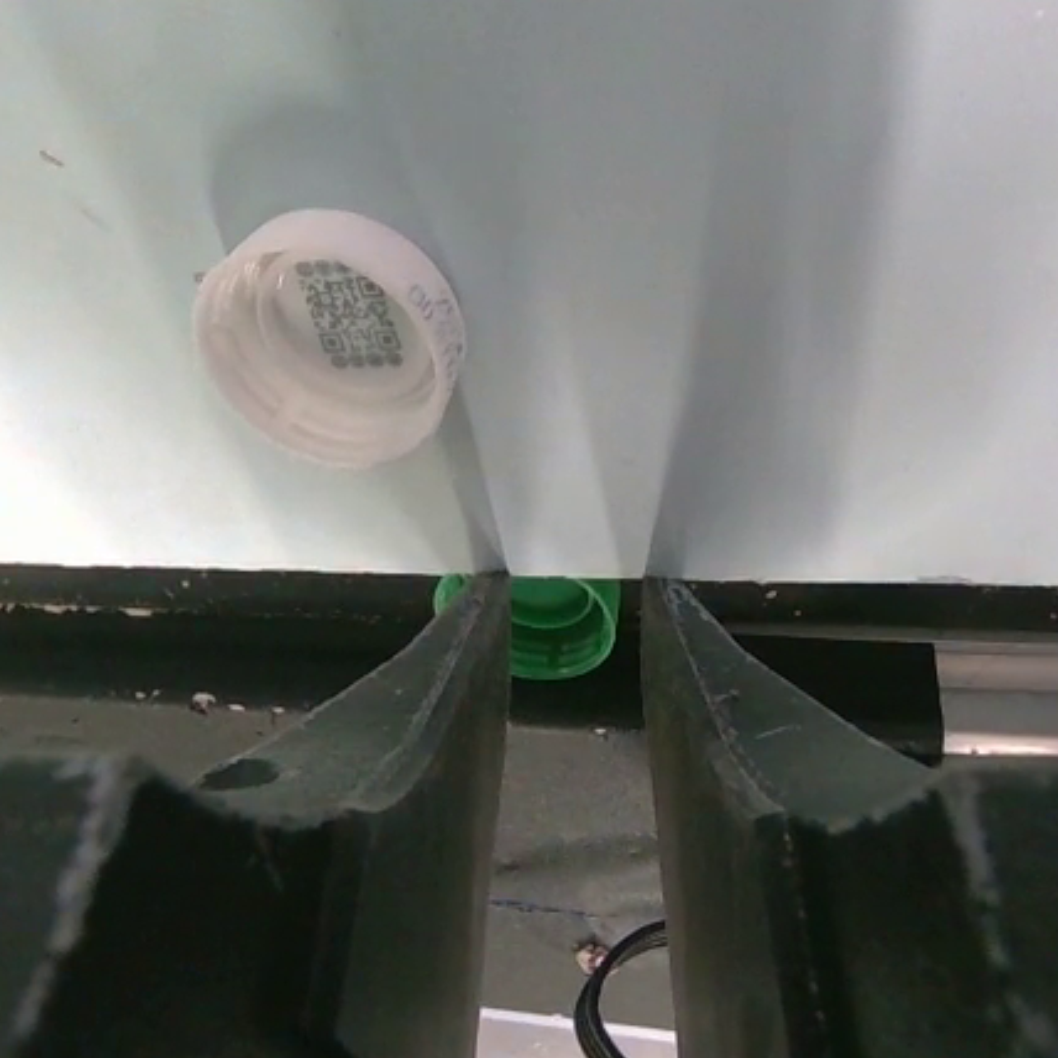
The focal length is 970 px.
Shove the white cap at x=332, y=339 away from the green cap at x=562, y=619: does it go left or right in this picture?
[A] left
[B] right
[A]
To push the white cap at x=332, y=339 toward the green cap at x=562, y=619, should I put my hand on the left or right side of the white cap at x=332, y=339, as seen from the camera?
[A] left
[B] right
[A]
